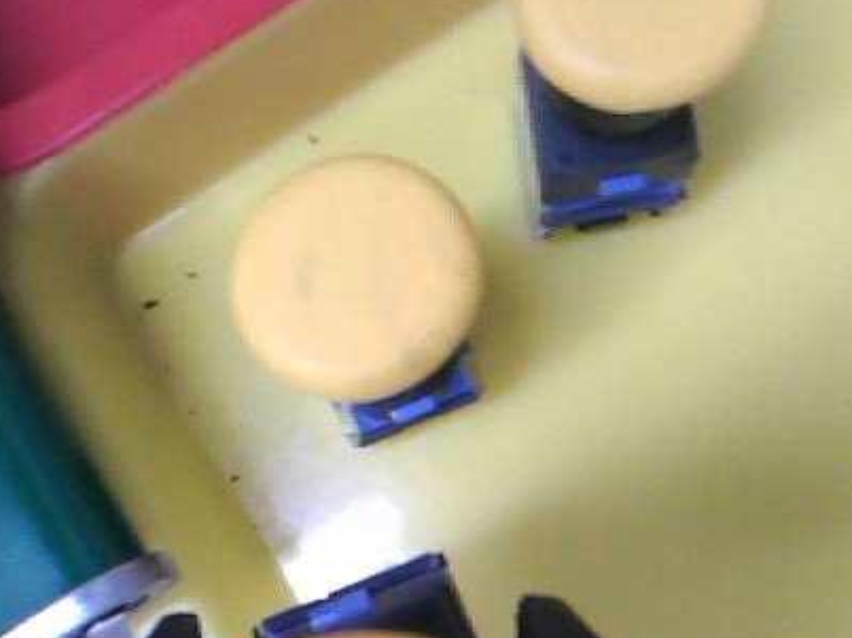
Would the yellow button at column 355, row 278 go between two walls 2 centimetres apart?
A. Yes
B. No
B
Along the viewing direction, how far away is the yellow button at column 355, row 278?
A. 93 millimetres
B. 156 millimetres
B
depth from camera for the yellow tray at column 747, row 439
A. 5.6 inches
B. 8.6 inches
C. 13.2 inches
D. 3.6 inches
B
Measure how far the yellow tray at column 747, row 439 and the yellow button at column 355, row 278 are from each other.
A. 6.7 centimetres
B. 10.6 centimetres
B
